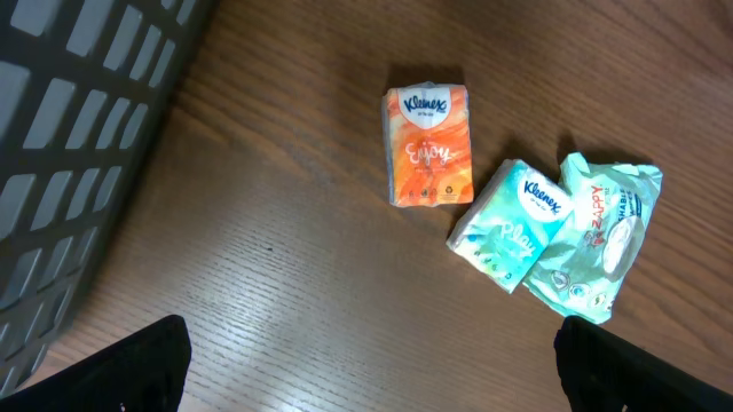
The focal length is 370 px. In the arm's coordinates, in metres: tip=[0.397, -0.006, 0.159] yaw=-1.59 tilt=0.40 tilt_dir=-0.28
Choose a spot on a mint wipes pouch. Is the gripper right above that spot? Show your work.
Mint wipes pouch: at (574, 279)
Where the gripper would land: (341, 238)
Error right in the image ~ 0.154 m
Error up in the image ~ -0.024 m
Image right, in the arm's axes = (cos(yaw), sin(yaw)) = (cos(-1.59), sin(-1.59)) = (-0.019, -1.000)
Image up, in the arm's axes = (-sin(yaw), cos(yaw)) = (1.000, -0.019)
Move = error right * image right + error up * image up = 0.154 * (-0.019, -1.000) + (-0.024) * (1.000, -0.019) = (-0.027, -0.154) m
Goal = tip + move = (0.397, -0.006) + (-0.027, -0.154) = (0.370, -0.160) m
Distance to move = sqrt((-0.027)**2 + (-0.154)**2) = 0.156 m
Lined up (within 0.02 m)? 0.156 >= 0.02, so no
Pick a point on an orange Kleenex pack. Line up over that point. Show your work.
Orange Kleenex pack: at (426, 107)
Where the gripper would land: (341, 238)
Error right in the image ~ 0.051 m
Error up in the image ~ 0.087 m
Image right, in the arm's axes = (cos(yaw), sin(yaw)) = (cos(-1.59), sin(-1.59)) = (-0.019, -1.000)
Image up, in the arm's axes = (-sin(yaw), cos(yaw)) = (1.000, -0.019)
Move = error right * image right + error up * image up = 0.051 * (-0.019, -1.000) + 0.087 * (1.000, -0.019) = (0.086, -0.053) m
Goal = tip + move = (0.397, -0.006) + (0.086, -0.053) = (0.483, -0.059) m
Distance to move = sqrt(0.086**2 + (-0.053)**2) = 0.101 m
Lined up before the move (within 0.02 m)? 0.101 >= 0.02, so no
